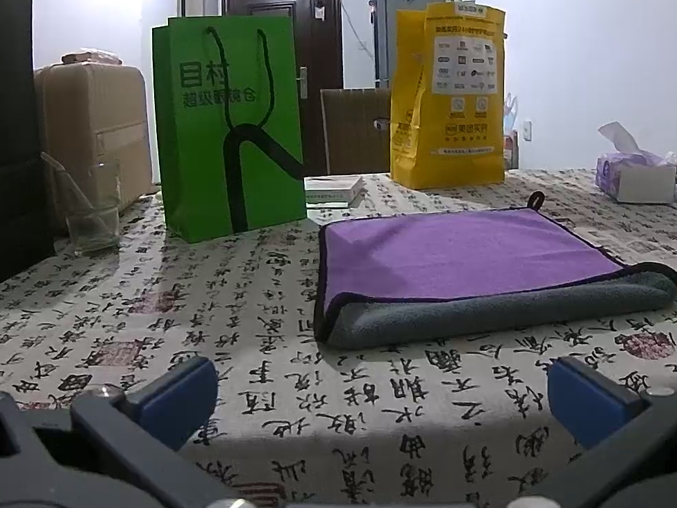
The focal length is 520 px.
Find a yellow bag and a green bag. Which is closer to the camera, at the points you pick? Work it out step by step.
Yellow bag: at (446, 85), depth ≈ 80.1 cm
Green bag: at (222, 76), depth ≈ 58.1 cm
Depths: 58.1 < 80.1
Closer to the camera: green bag
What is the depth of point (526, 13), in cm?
213.2
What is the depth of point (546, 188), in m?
0.85
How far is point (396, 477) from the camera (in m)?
0.26
